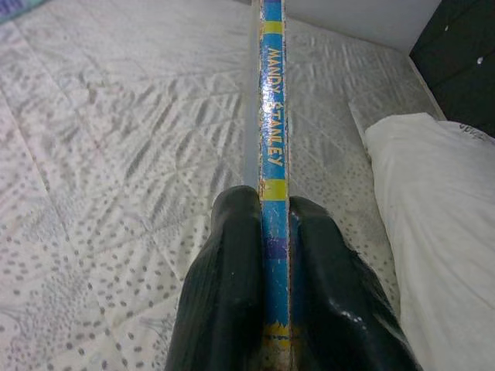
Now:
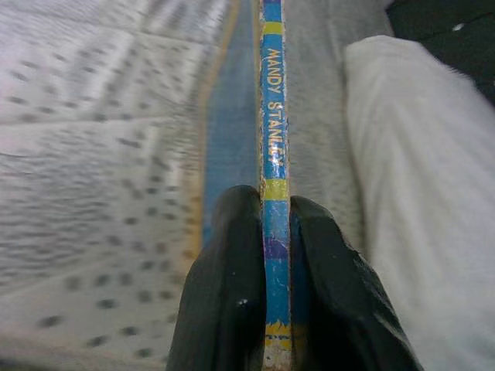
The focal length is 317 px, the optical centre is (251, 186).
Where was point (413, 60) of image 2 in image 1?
[420, 135]
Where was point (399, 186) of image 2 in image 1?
[411, 265]
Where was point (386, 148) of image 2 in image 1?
[401, 229]
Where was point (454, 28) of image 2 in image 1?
[479, 62]
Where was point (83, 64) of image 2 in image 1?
[183, 248]
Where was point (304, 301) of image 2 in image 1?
on the gripper
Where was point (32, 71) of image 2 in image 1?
[162, 264]
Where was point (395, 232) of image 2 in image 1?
[411, 306]
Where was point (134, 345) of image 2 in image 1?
out of view
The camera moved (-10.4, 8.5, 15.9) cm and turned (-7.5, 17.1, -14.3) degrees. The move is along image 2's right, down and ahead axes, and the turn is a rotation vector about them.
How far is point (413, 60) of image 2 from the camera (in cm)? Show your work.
Same point in image 1: (420, 135)
Lens distortion: small
Without the rotation = (420, 135) rotated by (7.5, -17.1, 14.3) degrees = (327, 128)
Parallax in x = 327 − 413 = -86 px
Pixels from centre = 327 − 251 = 76 px
Depth = (focal length × move right − pixels from centre × move ahead) ÷ parallax = (317 × (-10.4) − 76 × 15.9) ÷ (-86) = (-3296.8 − 1208.4) ÷ (-86) = -4505.2 ÷ (-86) = 52.4 cm
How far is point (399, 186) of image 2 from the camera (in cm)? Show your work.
Same point in image 1: (411, 265)
Lens distortion: small
Without the rotation = (411, 265) rotated by (7.5, -17.1, 14.3) degrees = (287, 239)
Parallax in x = 287 − 399 = -112 px
Pixels from centre = 287 − 251 = 36 px
Depth = (focal length × move right − pixels from centre × move ahead) ÷ parallax = (317 × (-10.4) − 36 × 15.9) ÷ (-112) = (-3296.8 − 572.4) ÷ (-112) = -3869.2 ÷ (-112) = 34.5 cm
